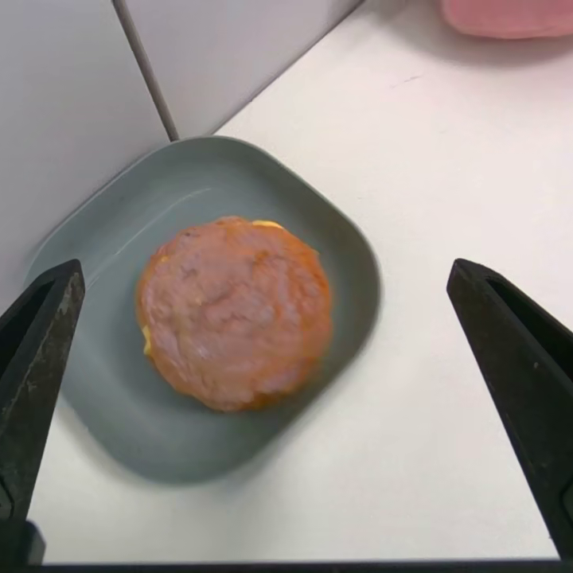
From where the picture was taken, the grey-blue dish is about 0.216 meters away.
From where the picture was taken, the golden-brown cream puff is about 0.182 meters away.
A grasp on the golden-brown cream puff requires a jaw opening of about 0.071 meters.
